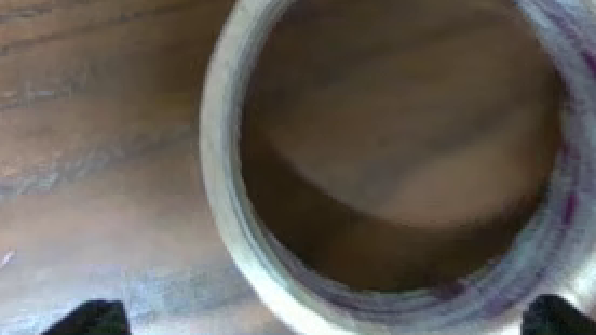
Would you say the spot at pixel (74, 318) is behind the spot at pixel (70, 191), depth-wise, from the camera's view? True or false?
false
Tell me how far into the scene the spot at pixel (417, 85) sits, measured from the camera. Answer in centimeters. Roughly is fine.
The depth of the spot at pixel (417, 85) is 15 cm.
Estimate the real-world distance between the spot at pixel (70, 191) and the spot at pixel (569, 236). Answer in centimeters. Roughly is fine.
The straight-line distance between the spot at pixel (70, 191) and the spot at pixel (569, 236) is 11 cm.
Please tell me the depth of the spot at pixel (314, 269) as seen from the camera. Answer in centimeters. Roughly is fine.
As far as I can tell, the spot at pixel (314, 269) is 16 cm from the camera.
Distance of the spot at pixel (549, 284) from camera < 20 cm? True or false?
true
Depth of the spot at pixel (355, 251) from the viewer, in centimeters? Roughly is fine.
The camera depth at the spot at pixel (355, 251) is 16 cm.
